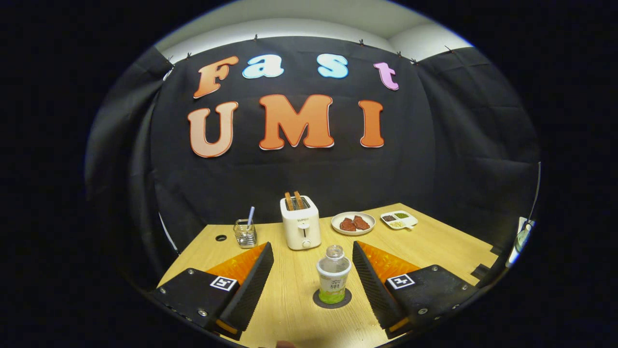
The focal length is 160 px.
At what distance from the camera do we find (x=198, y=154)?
2.016ft

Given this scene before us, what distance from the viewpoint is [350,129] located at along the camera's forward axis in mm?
745

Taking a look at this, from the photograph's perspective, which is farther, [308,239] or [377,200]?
[377,200]

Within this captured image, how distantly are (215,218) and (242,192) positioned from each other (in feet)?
0.790

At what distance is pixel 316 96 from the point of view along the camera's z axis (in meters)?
0.675

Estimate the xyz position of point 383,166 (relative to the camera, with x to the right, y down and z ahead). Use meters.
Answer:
(0.387, -0.093, 0.825)

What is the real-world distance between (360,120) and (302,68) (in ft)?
1.483

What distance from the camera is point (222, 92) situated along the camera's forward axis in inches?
22.76

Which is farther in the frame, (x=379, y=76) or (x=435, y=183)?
(x=435, y=183)

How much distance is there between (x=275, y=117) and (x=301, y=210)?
494 mm

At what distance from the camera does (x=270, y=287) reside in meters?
0.313

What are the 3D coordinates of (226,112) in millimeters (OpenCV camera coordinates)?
(-419, -372, 605)

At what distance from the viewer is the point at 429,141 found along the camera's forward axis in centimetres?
88.4

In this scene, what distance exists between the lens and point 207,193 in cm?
66.0

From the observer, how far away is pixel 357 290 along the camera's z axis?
0.294 m

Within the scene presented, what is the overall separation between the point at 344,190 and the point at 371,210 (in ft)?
0.644

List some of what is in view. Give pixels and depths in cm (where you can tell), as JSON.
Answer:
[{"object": "small clear bottle", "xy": [333, 280]}, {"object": "white toaster", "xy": [300, 222], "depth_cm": 45.7}, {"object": "wooden table", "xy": [434, 241], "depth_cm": 43.1}, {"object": "dark round coaster", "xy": [346, 299]}, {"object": "glass cup", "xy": [245, 233]}, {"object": "small divided dish", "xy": [399, 220], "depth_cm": 61.4}]

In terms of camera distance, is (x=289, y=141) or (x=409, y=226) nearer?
(x=409, y=226)
